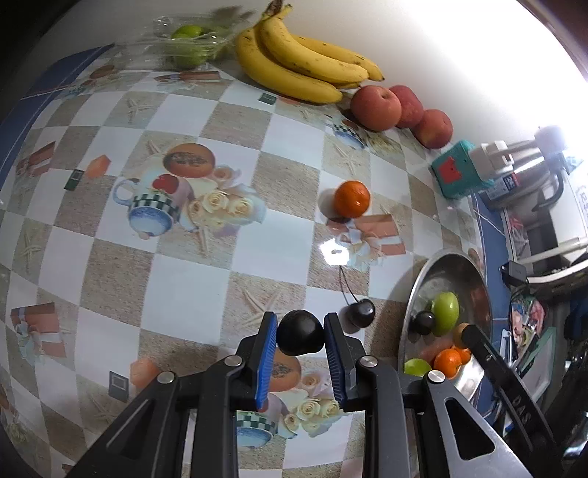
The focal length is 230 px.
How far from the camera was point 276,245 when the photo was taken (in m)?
0.20

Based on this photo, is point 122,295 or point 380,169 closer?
point 122,295

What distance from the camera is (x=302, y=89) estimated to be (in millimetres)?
227

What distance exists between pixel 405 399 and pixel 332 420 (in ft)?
0.51

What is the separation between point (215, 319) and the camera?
0.17 meters

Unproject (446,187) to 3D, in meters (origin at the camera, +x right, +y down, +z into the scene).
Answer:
(0.248, -0.119, 0.304)

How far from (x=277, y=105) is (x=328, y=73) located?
0.265ft

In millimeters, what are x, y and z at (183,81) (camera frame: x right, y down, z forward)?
(-148, -230, 196)

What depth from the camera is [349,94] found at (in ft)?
0.97

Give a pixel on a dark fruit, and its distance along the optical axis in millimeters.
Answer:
(300, 332), 107 millimeters

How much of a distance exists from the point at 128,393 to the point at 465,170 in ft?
1.60

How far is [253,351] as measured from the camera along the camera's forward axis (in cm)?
8.1

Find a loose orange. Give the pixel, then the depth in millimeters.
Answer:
(352, 199), 201 millimeters

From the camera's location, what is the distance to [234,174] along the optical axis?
19.6cm

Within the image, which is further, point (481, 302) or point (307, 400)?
point (481, 302)

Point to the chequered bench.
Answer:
[184,279]

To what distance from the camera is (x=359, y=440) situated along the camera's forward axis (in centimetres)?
17.8

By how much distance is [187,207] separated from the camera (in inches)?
6.86

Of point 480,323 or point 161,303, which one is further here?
point 480,323

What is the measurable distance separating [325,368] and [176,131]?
0.28 metres

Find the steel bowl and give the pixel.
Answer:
(423, 279)
